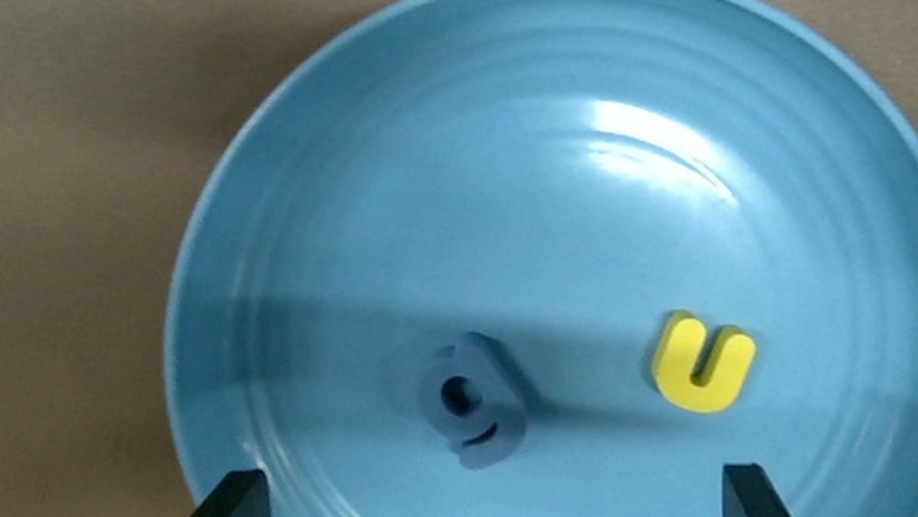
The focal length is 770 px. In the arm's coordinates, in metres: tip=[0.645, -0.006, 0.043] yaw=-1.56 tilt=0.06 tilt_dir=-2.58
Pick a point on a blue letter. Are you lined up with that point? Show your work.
Blue letter: pixel (469, 401)
Where the gripper would land: (501, 404)
Gap right in the picture ~ -0.008 m
Gap up in the picture ~ -0.001 m
Picture right, in the arm's axes = (cos(yaw), sin(yaw)) = (cos(-1.56), sin(-1.56)) = (0.011, -1.000)
Picture up, in the arm's axes = (-sin(yaw), cos(yaw)) = (1.000, 0.011)
Move = gap right * picture right + gap up * picture up = -0.008 * (0.011, -1.000) + (-0.001) * (1.000, 0.011) = (-0.001, 0.008) m
Target = tip + move = (0.645, -0.006) + (-0.001, 0.008) = (0.644, 0.002) m
Length of the move = sqrt((-0.001)**2 + 0.008**2) = 0.008 m
Lined up (within 0.02 m)? 0.008 < 0.02, so yes
